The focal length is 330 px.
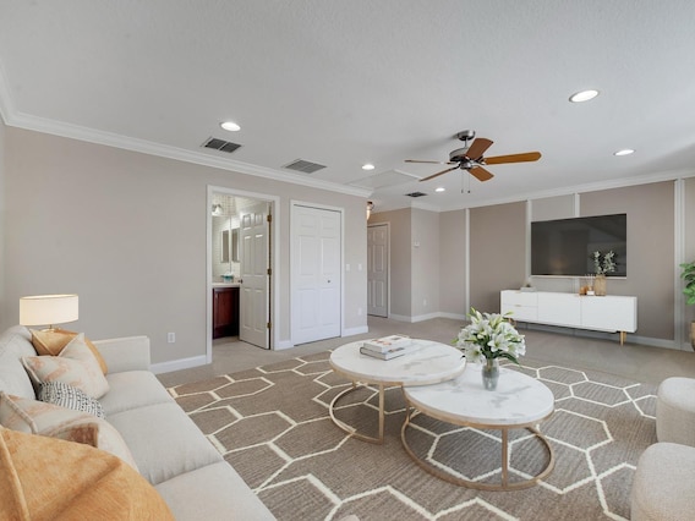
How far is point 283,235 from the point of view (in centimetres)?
461

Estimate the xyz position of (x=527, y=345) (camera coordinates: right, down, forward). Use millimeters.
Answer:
(2579, 1214, 4700)

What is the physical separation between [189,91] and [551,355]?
15.8 feet

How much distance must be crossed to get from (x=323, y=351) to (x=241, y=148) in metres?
2.67

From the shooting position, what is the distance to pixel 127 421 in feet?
5.19

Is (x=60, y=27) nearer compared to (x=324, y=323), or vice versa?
(x=60, y=27)

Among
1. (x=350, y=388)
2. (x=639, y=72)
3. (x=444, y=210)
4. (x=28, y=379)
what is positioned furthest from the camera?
(x=444, y=210)

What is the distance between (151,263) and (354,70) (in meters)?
2.82

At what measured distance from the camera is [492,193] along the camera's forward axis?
5775mm

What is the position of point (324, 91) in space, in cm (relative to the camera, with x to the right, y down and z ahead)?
(-16, -123, 241)

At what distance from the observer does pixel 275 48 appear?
1936mm

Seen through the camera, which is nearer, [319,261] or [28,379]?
[28,379]

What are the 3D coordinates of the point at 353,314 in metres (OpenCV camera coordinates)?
(0.09, 0.91, 5.51)

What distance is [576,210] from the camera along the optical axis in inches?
208

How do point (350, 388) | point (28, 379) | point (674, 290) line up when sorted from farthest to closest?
point (674, 290), point (350, 388), point (28, 379)

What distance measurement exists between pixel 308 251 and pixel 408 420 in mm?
3050

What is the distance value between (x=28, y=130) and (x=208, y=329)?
96.6 inches

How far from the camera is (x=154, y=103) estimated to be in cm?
260

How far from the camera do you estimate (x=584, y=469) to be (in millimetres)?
1897

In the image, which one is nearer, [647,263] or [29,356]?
[29,356]

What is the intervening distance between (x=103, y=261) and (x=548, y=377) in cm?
461

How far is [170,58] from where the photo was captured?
204 cm

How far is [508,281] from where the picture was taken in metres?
6.10
